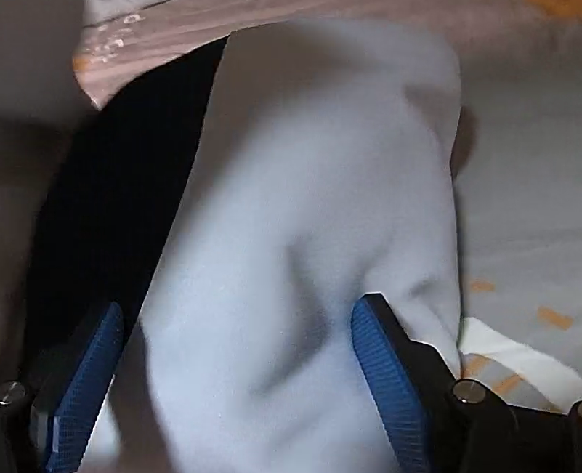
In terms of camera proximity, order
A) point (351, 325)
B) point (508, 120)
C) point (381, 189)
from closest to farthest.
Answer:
point (351, 325), point (381, 189), point (508, 120)

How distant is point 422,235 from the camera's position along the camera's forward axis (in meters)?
0.143

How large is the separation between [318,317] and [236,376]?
27 millimetres

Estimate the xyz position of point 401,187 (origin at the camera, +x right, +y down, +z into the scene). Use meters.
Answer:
(0.037, -0.016, 0.145)

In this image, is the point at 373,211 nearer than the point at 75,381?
No

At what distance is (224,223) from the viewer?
124 mm

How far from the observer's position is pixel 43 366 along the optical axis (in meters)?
0.079

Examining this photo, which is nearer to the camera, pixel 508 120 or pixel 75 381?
pixel 75 381

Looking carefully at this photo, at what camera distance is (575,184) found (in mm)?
184

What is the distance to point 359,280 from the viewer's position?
130mm

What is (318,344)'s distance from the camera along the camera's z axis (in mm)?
116

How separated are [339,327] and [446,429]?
0.170 feet

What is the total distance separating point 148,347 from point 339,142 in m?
0.085

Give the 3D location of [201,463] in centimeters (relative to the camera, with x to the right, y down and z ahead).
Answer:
(-2.0, 5.7, 9.8)

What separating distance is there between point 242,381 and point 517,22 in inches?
12.84

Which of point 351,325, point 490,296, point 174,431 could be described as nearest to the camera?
point 174,431

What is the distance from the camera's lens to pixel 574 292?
0.153 m

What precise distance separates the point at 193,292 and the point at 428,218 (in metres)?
0.081

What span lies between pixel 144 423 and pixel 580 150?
0.227 m

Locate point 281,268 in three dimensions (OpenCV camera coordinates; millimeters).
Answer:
(-2, 9, 120)

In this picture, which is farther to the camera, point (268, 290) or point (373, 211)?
point (373, 211)

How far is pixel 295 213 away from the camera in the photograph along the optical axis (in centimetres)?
12.9

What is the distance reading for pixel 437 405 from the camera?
78 millimetres
